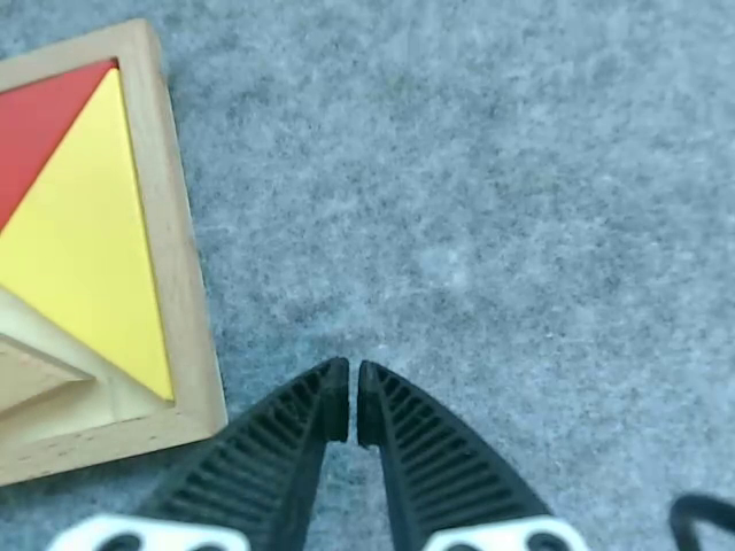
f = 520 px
What's the depth to the surface at <194, 150>? Round it. Say it as you would aloud.
=> Fifteen centimetres
How far into the scene is the surface at <147, 43>, counting from the camera? Round it. Say it as you would aloud.
=> Fifteen centimetres
Is the surface at <54, 224> nearer than 10 centimetres to the camera or not?
=> No
Tell me how far into the scene the surface at <349, 115> sits, measured from the camera. Round it. Say it as you would aloud.
=> Fifteen centimetres
Estimate how far the surface at <194, 150> lies from the surface at <147, 43> in the physical scene. Round it. Say it as you would aloud.
=> Three centimetres
Determine whether the surface at <694, 155> is positioned at a distance of less than 9 centimetres from the camera.
=> No
